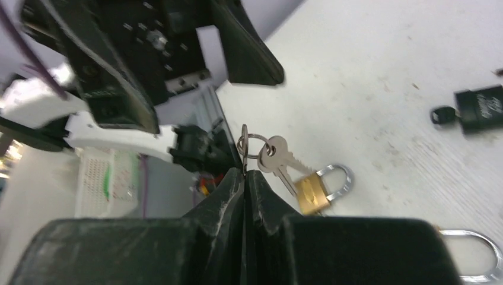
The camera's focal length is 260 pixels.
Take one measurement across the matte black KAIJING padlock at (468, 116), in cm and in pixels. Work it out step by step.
Actual size ≈ 5.5 cm
Edges: (465, 91), (471, 132)
Size in pixels = √((471 − 465)² + (132 − 91)²) = 41 px
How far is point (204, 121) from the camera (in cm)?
75.2
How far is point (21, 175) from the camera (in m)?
2.14
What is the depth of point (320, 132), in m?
0.49
